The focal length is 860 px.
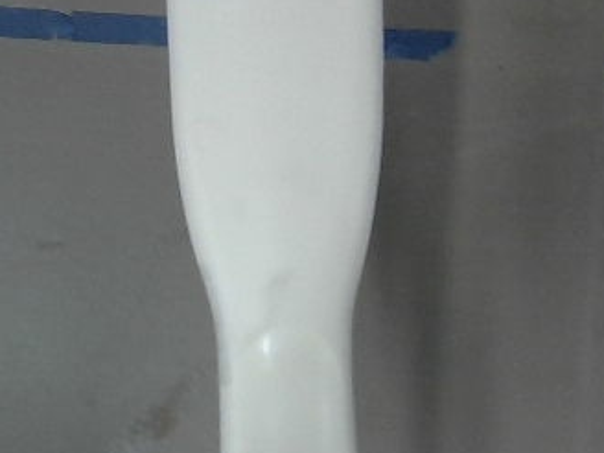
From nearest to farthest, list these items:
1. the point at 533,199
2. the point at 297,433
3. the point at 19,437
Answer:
the point at 297,433 < the point at 19,437 < the point at 533,199

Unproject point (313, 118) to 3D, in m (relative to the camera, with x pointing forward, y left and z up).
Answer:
(0.146, -0.002, 0.018)

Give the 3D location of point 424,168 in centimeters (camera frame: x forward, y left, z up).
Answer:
(29.7, -4.1, 1.9)

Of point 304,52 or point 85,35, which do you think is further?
point 85,35

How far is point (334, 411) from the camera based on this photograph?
0.456ft

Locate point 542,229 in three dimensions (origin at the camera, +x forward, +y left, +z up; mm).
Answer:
(300, -81, -1)

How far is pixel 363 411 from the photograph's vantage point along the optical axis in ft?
0.955

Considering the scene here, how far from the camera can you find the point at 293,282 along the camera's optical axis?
14.3 cm

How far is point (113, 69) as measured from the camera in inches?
11.32

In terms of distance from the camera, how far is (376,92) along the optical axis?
0.150m

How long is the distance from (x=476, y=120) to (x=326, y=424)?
0.183 m

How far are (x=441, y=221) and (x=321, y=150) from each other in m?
0.157

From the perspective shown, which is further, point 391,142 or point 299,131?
point 391,142

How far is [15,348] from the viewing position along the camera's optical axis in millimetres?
280

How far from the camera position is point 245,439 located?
13.8 centimetres

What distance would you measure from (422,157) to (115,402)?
13.3 centimetres

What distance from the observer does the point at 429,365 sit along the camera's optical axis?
0.294m

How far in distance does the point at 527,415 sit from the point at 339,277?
0.178 m

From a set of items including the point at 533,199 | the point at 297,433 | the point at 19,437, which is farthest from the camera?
the point at 533,199

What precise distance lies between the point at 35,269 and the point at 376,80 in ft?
0.560

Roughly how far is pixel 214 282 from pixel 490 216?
0.172m

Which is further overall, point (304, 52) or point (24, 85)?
point (24, 85)

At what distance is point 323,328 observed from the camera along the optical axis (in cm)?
14.2
